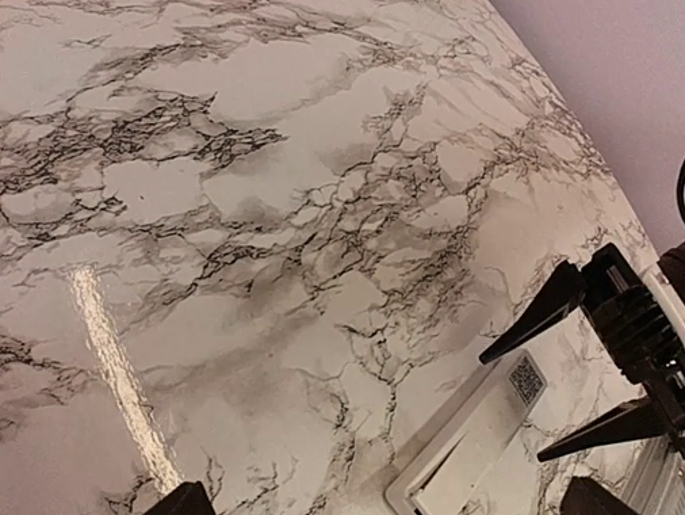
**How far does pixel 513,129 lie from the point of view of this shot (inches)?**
The depth is 19.1 inches.

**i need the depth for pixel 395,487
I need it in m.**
Somewhere near 0.218 meters.

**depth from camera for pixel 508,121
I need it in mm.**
Estimated at 491 millimeters.

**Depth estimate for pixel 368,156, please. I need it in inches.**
I'd say 13.2 inches.

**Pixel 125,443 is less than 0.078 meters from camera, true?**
No

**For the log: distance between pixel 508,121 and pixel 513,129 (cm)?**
Somewhere around 1.3 centimeters.

